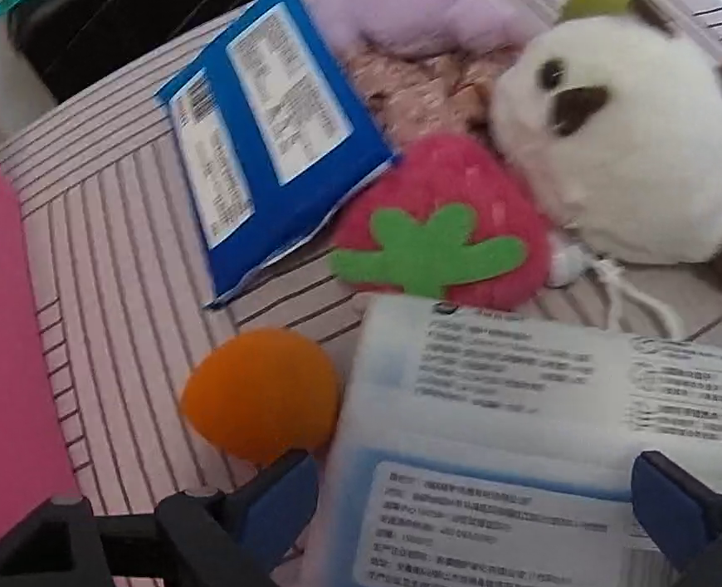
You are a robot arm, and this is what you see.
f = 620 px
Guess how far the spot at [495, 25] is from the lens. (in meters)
0.203 meters

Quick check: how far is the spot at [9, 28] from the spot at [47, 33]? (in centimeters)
7.8 centimeters

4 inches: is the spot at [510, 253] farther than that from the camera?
yes

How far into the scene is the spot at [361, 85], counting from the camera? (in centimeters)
22.5 centimeters

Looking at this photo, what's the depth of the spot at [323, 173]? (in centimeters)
20.2 centimeters

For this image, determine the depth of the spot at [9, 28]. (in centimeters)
70.2 centimeters

